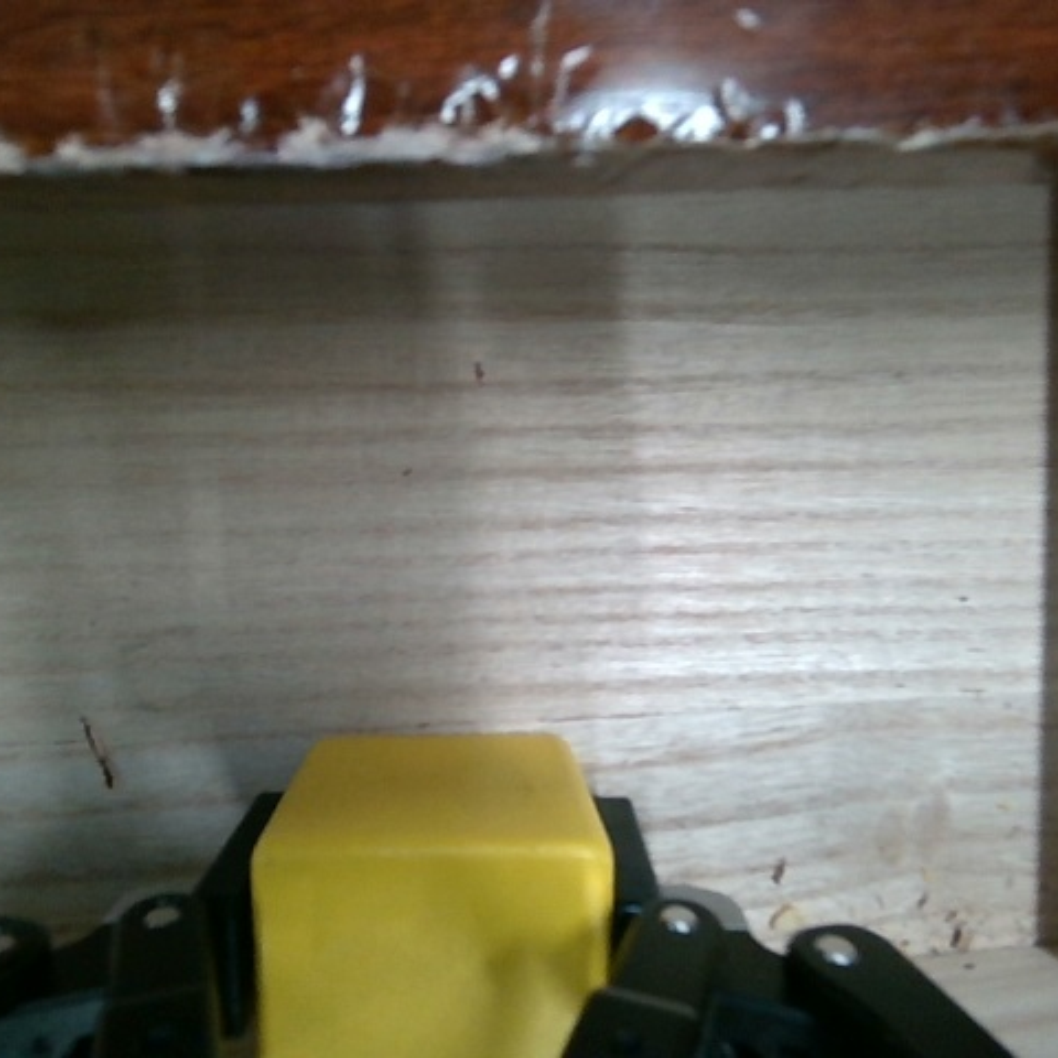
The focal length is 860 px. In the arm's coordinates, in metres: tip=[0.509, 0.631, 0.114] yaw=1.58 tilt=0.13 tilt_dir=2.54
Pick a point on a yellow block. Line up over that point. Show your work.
Yellow block: pixel (424, 884)
Spot straight below the gripper: (449, 842)
Error right in the picture ≈ -0.004 m
Error up in the picture ≈ 0.013 m (as if seen from straight overhead; perspective puts the point's pixel below the landing spot)
Picture right, in the arm's axes = (cos(yaw), sin(yaw)) = (cos(1.58), sin(1.58)) = (-0.009, 1.000)
Picture up, in the arm's axes = (-sin(yaw), cos(yaw)) = (-1.000, -0.009)
Move = error right × picture right + error up × picture up = -0.004 × (-0.009, 1.000) + 0.013 × (-1.000, -0.009) = (-0.013, -0.004) m
Goal = tip + move = (0.509, 0.631) + (-0.013, -0.004) = (0.496, 0.627) m
Distance to move = √((-0.013)² + (-0.004)²) = 0.014 m
Lined up to begin with (within 0.02 m)? 0.014 < 0.02, so yes
